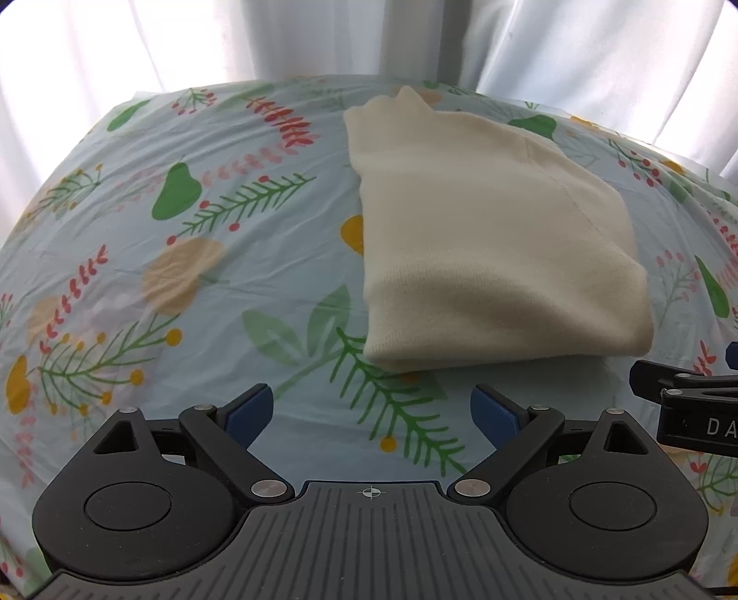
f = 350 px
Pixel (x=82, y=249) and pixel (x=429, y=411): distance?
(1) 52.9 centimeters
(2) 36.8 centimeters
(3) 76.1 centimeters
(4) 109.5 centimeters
(2)

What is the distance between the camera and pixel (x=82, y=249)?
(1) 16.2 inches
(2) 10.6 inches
(2)

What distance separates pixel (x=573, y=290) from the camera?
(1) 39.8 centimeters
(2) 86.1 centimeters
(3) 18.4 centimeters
(3)

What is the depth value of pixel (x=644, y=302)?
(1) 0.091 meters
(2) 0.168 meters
(2)

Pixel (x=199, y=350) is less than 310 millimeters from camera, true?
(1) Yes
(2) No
(1)

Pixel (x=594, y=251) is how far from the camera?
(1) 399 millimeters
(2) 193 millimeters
(2)

